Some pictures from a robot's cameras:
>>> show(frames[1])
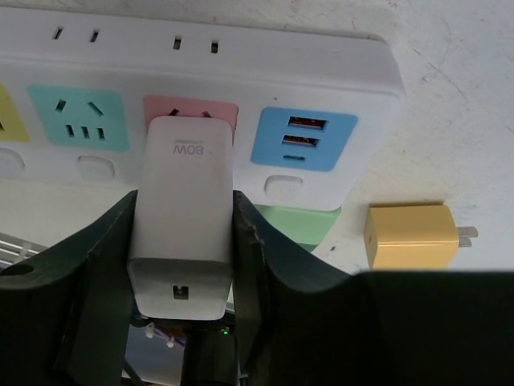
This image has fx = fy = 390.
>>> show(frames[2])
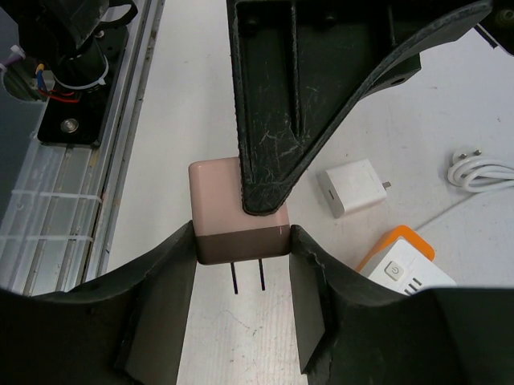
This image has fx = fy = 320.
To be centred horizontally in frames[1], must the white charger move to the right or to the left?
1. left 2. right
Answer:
2. right
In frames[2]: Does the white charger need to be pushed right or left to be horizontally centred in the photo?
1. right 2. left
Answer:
2. left
